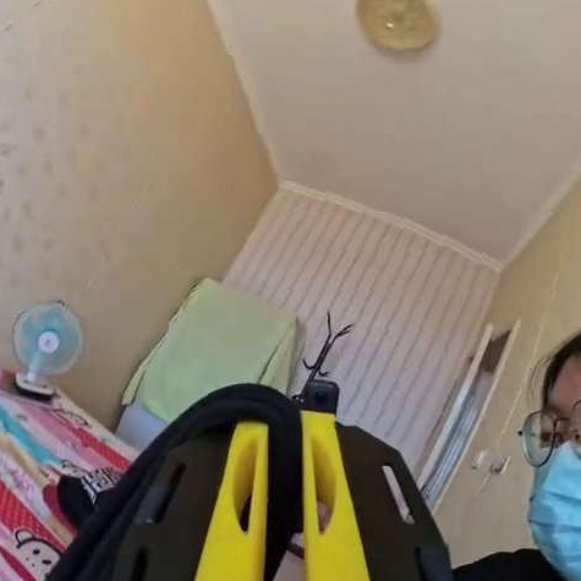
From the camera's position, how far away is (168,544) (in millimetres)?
58

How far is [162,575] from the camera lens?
51 millimetres

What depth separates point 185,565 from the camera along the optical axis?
0.177 ft

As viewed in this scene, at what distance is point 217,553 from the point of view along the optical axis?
0.06m

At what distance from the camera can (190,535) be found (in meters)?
0.06

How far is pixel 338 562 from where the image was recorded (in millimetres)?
56

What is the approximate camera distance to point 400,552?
58 millimetres
